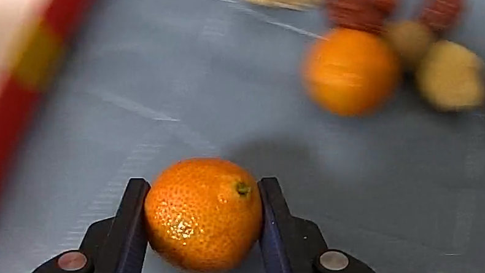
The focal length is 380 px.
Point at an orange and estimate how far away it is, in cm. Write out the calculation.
Position in the image: (201, 205)
Edges: (145, 215), (261, 215)
Apparent span = 261 − 145 = 116 px
Actual span ≈ 3.2 cm
Distance = focal length × actual span / apparent span = 380 × 3.2 / 116 = 10.5 cm
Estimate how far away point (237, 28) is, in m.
0.157
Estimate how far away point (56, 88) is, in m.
0.162
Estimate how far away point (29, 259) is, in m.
0.133
